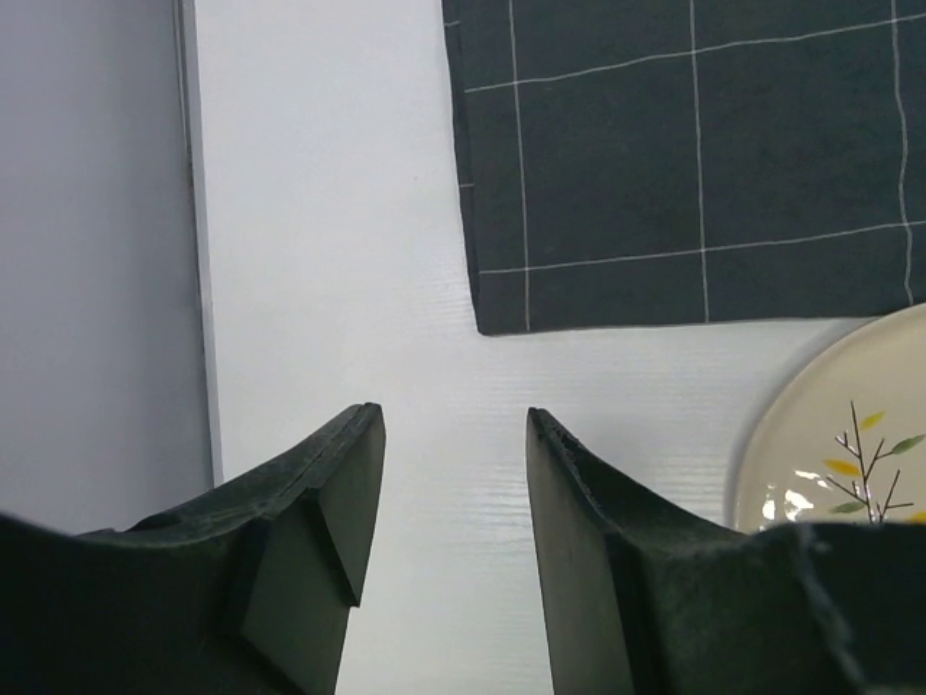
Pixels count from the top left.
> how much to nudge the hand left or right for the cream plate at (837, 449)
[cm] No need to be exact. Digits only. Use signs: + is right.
18
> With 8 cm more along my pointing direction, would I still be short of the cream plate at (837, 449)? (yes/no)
No.
